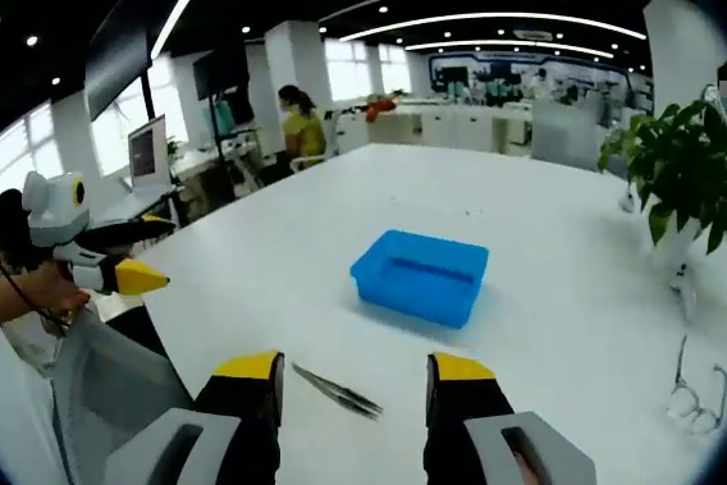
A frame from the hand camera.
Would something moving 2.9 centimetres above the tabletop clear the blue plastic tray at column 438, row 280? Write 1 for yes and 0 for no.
0

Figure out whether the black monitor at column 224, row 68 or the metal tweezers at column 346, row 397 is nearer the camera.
the metal tweezers

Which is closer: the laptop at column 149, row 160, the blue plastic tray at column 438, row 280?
the blue plastic tray

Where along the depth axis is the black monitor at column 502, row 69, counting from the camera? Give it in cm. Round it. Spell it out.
four hundred fourteen centimetres

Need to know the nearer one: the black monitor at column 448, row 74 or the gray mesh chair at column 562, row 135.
the gray mesh chair

